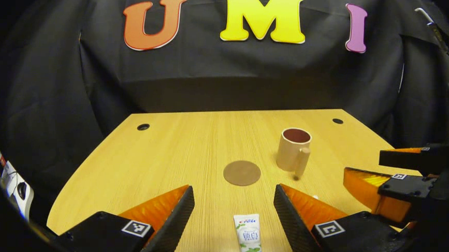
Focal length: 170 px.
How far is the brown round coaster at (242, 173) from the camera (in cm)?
39.4
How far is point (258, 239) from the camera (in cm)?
21.1
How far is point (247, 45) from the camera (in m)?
0.568
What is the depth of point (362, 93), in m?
0.687
